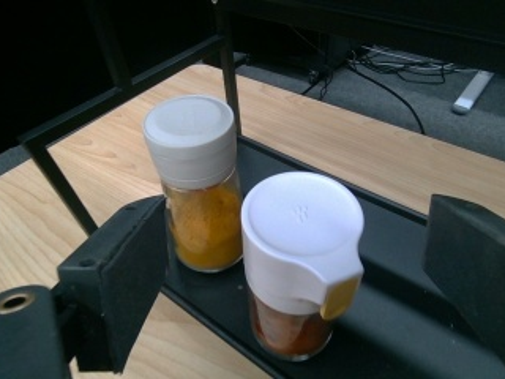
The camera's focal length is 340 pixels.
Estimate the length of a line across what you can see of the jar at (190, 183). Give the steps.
Real size ~ 5.0 cm
Edges: (163, 187), (237, 178)
Size in pixels = sqrt((237 - 163)**2 + (187 - 178)**2) = 75 px
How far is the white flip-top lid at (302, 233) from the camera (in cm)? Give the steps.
Real size ~ 7.3 cm
Edges: (300, 312), (304, 172)
Size in pixels = sqrt((304 - 300)**2 + (312 - 172)**2) = 140 px
Depth = focal length * real size / size in pixels = 340 * 7.3 / 140 = 17.7 cm
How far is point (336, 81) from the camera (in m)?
1.770
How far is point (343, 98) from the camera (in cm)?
165.3
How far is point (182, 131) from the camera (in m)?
0.199
